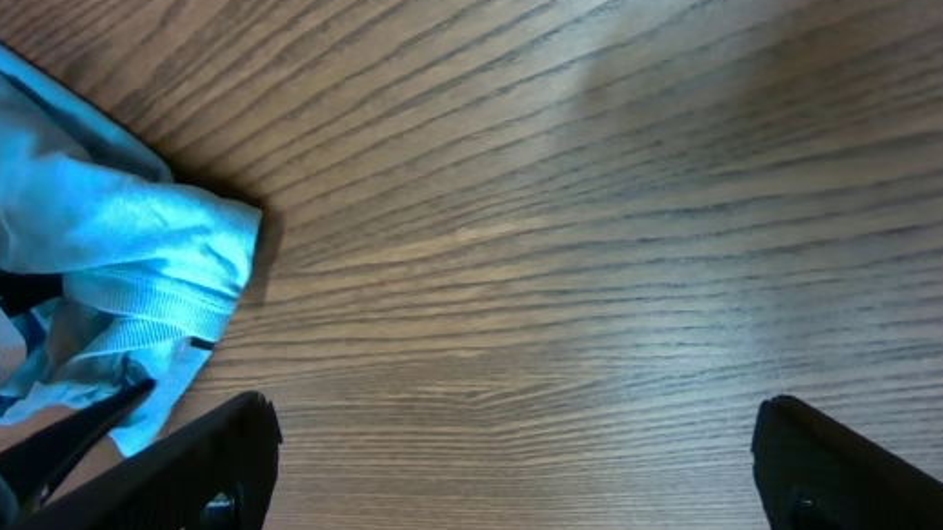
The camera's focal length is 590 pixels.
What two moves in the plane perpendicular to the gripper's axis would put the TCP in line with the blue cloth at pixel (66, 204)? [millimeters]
left 185 millimeters; down 26 millimeters
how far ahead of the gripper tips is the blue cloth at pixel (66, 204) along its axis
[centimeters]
14.6 centimeters
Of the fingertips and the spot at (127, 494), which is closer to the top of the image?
the fingertips
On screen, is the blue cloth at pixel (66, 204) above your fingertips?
yes
